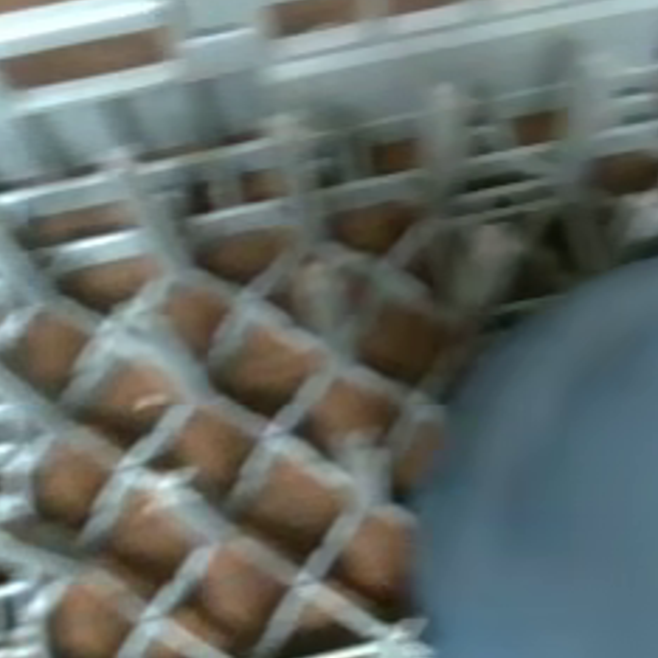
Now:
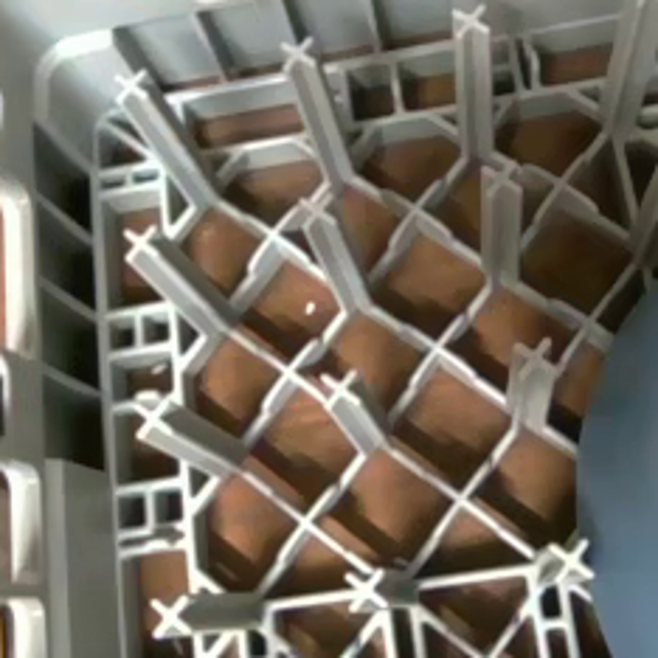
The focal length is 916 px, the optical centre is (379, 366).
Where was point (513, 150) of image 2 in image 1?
[345, 237]
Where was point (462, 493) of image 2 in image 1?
[303, 576]
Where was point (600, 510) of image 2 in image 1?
[434, 581]
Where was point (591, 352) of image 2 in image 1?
[428, 428]
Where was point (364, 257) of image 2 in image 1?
[199, 348]
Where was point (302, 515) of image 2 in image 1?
[139, 614]
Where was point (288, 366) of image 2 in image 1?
[120, 463]
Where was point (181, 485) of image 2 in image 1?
[20, 591]
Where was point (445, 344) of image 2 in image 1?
[286, 429]
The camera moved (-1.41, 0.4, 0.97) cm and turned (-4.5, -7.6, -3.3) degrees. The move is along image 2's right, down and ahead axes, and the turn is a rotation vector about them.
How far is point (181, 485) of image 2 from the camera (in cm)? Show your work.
In image 1: (20, 591)
Lens distortion: small
With the camera's turn undone = (20, 591) rotated by (4.5, 7.6, 3.3) degrees = (149, 492)
Parallax in x = 149 - 181 = -32 px
Pixels from centre = 149 - 379 = -230 px
Depth = (focal length * move right - pixels from centre * move ahead) / parallax = (916 * (-1.41) - (-230) * 0.97) / (-32) = (-1291.56 - (-223.1)) / (-32) = -1068.46 / (-32) = 33.4 cm
